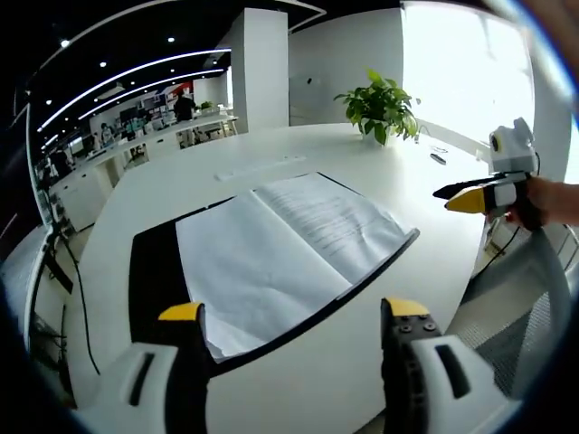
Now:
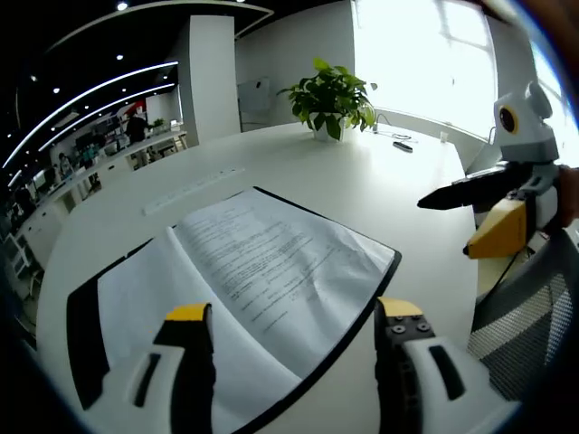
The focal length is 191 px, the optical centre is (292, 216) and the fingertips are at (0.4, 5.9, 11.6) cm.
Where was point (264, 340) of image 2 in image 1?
[330, 259]
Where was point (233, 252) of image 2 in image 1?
[308, 210]
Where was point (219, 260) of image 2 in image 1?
[298, 213]
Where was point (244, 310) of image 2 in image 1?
[317, 242]
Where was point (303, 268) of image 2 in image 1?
[355, 225]
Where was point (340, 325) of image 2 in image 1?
[377, 258]
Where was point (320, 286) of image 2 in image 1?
[366, 237]
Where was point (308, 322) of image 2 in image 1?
[357, 253]
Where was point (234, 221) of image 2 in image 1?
[305, 192]
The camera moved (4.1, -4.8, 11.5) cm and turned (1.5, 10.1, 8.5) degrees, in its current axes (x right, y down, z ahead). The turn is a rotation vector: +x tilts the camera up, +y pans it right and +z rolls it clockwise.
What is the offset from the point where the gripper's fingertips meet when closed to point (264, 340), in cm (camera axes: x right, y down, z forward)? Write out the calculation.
Same point in image 1: (330, 259)
Lens distortion: too large to triangulate
Depth by eye ≈ 14.2 cm
Right of the camera ≈ -2.4 cm
Down from the camera ≈ 10.9 cm
From the fingertips = (right, down, depth) - fingertips = (-2.4, 10.9, 14.2) - (0.4, 5.9, 11.6) = (-2.8, 5.0, 2.6) cm
Between the fingers? no
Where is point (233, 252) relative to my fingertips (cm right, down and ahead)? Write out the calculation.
Same point in image 1: (308, 210)
Lens distortion: small
Without the rotation = (308, 210) rotated by (-1.5, -10.1, -8.5) degrees = (274, 215)
Shift in x = 274 - 233 = 41 px
Pixels from centre = 274 - 292 = -18 px
Depth = (focal length × move right - pixels from centre × move ahead) / shift = (191 × 4.1 - (-18) × 11.5) / 41 = (783.1 - (-207)) / 41 = 990.1 / 41 = 24.1 cm
Right of the camera ≈ -7.7 cm
Down from the camera ≈ 4.7 cm
From the fingertips = (right, down, depth) - fingertips = (-7.7, 4.7, 24.1) - (0.4, 5.9, 11.6) = (-8.1, -1.2, 12.5) cm
Between the fingers? no
